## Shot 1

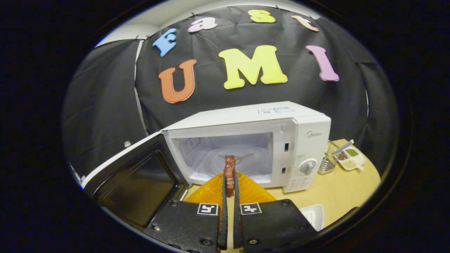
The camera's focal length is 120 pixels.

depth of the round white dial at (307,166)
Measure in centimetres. Approx. 18.9 centimeters
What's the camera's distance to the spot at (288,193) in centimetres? Approx. 23.8 centimeters
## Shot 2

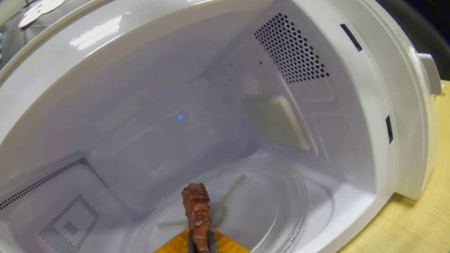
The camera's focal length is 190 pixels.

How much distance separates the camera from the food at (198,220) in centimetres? Approx. 12.5 centimeters
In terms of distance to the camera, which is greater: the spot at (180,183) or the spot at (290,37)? The spot at (180,183)
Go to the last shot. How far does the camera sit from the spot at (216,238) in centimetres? Approx. 11.6 centimeters
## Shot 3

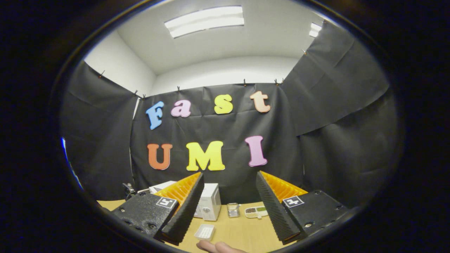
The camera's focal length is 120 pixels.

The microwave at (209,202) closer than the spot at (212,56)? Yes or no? Yes
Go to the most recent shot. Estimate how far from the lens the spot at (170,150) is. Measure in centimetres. Approx. 101.2 centimeters
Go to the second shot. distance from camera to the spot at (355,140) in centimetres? Approx. 12.0 centimeters
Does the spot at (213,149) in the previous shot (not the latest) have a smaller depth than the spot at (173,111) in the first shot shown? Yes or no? Yes
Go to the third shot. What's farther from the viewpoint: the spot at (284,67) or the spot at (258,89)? The spot at (284,67)
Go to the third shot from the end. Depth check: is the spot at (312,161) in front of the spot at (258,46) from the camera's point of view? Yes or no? Yes
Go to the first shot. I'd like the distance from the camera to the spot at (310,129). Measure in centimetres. Approx. 16.9 centimeters
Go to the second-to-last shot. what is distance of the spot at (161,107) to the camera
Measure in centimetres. Approx. 29.0 centimeters
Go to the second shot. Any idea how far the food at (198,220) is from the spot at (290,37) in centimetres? Approx. 17.1 centimeters
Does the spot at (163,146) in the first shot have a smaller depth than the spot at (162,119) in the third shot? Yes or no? Yes
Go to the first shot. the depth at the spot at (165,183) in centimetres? Approx. 24.0 centimeters
